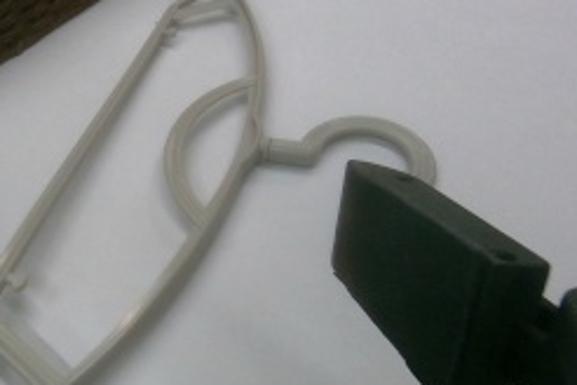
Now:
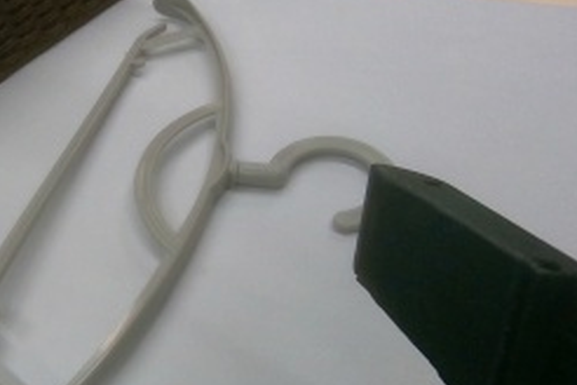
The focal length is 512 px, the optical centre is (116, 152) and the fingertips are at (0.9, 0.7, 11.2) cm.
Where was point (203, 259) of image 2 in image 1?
[231, 235]
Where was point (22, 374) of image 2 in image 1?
[48, 337]
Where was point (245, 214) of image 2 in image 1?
[274, 191]
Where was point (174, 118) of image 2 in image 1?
[205, 91]
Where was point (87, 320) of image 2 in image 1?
[114, 289]
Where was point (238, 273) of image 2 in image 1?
[265, 250]
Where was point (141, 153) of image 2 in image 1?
[171, 126]
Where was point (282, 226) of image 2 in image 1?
[312, 205]
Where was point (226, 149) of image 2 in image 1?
[257, 124]
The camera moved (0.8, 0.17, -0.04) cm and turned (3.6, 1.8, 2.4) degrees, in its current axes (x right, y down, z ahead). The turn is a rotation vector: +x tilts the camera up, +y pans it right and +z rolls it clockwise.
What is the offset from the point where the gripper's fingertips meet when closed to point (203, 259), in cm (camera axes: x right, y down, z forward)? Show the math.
In image 1: (231, 235)
Lens distortion: small
Without the rotation = (231, 235) rotated by (-3.6, -1.8, -2.4) degrees = (220, 263)
Parallax in x = 220 - 203 = 17 px
Pixels from centre = 220 - 116 = 104 px
Depth = (focal length * move right - pixels from centre * move ahead) / parallax = (512 * 0.8 - 104 * (-0.04)) / 17 = (409.6 - (-4.16)) / 17 = 413.76 / 17 = 24.3 cm
Right of the camera = (x - centre x) * depth / focal length = (203 - 116) * 24.3 / 512 = 4.1 cm
Down from the camera = (y - centre y) * depth / focal length = (259 - 152) * 24.3 / 512 = 5.1 cm
Offset = (right, down, depth) - fingertips = (4.1, 5.1, 24.3) - (0.9, 0.7, 11.2) = (3.2, 4.4, 13.1) cm
Would the fingertips close on that exact spot? no
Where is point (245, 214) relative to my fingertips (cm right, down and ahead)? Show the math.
In image 1: (274, 191)
Lens distortion: small
Without the rotation = (274, 191) rotated by (-3.6, -1.8, -2.4) degrees = (260, 217)
Parallax in x = 260 - 245 = 15 px
Pixels from centre = 260 - 116 = 144 px
Depth = (focal length * move right - pixels from centre * move ahead) / parallax = (512 * 0.8 - 144 * (-0.04)) / 15 = (409.6 - (-5.76)) / 15 = 415.36 / 15 = 27.7 cm
Right of the camera = (x - centre x) * depth / focal length = (245 - 116) * 27.7 / 512 = 7.0 cm
Down from the camera = (y - centre y) * depth / focal length = (214 - 152) * 27.7 / 512 = 3.4 cm
Offset = (right, down, depth) - fingertips = (7.0, 3.4, 27.7) - (0.9, 0.7, 11.2) = (6.1, 2.7, 16.5) cm
Would the fingertips close on that exact spot? no
